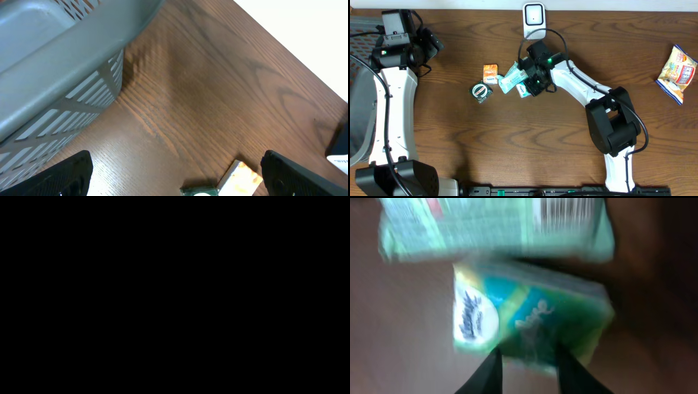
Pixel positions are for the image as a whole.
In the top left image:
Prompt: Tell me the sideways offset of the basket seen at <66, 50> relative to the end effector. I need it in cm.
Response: 4.9cm left, approximately.

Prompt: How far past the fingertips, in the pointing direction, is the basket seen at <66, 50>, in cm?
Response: Roughly 1.0cm.

